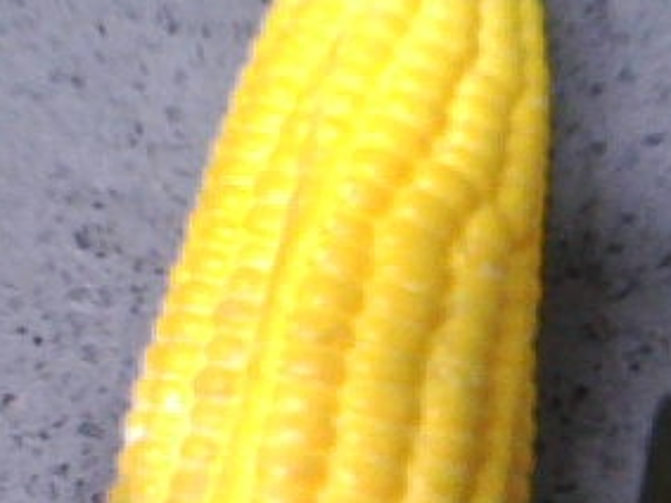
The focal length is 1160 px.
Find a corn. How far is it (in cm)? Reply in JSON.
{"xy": [356, 345], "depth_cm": 13.1}
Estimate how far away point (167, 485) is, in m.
0.131
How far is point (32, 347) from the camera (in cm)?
18.8
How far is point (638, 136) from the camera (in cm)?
17.7
